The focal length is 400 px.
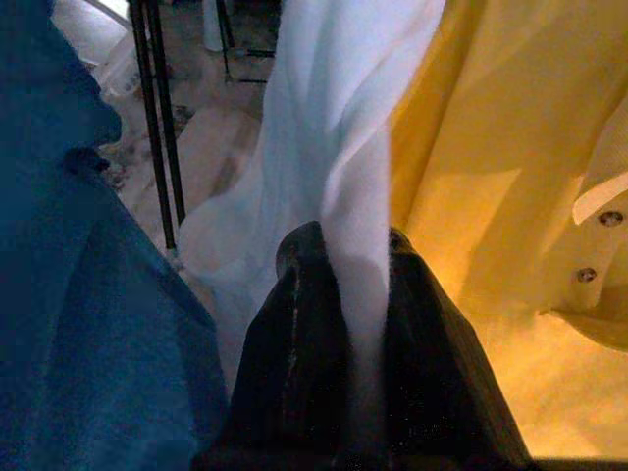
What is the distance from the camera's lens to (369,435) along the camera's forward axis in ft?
0.199

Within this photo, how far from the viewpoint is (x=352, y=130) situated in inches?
2.71

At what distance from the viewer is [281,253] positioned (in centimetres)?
7.9

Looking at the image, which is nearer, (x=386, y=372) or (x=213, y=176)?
(x=386, y=372)

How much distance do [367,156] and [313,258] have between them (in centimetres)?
1.9

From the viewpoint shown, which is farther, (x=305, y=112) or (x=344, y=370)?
(x=305, y=112)

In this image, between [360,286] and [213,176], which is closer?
[360,286]

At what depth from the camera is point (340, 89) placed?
72 mm

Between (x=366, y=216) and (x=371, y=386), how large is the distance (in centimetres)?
2.7

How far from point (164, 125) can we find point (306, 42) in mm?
698

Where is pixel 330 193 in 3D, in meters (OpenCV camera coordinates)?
(0.003, -0.006, 0.068)

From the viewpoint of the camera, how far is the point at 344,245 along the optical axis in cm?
6.6

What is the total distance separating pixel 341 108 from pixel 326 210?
0.019 metres

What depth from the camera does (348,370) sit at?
6.2cm

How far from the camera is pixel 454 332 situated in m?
0.061

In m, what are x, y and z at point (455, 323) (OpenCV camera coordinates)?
(0.022, 0.015, 0.063)

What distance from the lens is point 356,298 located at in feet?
0.212

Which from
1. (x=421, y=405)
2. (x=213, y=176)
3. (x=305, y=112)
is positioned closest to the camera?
(x=421, y=405)

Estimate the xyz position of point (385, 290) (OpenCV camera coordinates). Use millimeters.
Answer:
(12, 10, 65)

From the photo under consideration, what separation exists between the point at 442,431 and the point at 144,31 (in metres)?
0.732

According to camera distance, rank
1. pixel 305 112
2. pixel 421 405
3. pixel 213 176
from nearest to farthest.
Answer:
pixel 421 405 → pixel 305 112 → pixel 213 176

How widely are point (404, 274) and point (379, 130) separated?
0.024m

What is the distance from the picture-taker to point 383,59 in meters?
0.068
